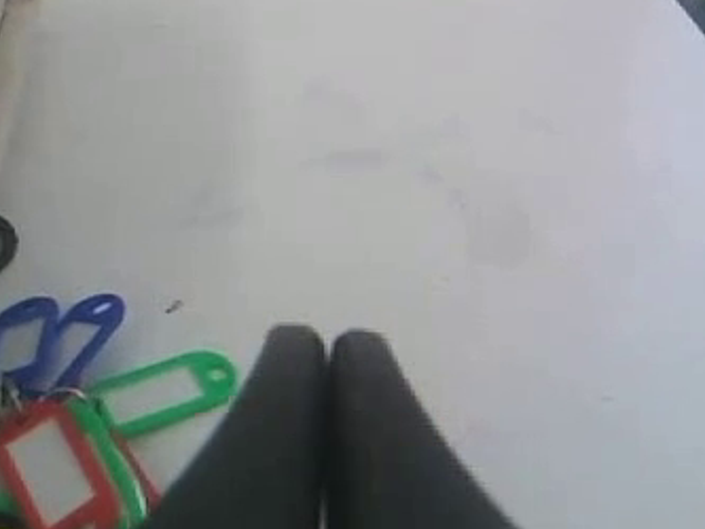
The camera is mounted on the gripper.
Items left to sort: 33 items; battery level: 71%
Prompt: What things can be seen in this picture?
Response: Colorful key tags, a white surface, dark gripper fingers

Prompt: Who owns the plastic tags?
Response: Can't tell from the photo

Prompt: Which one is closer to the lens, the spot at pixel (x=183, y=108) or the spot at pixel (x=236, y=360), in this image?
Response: the spot at pixel (x=236, y=360)

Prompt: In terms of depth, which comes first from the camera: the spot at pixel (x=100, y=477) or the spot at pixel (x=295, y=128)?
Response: the spot at pixel (x=100, y=477)

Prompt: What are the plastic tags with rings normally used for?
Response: Labeling keys

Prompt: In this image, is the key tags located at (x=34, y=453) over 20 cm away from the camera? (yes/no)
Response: yes

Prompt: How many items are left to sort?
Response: 33 items

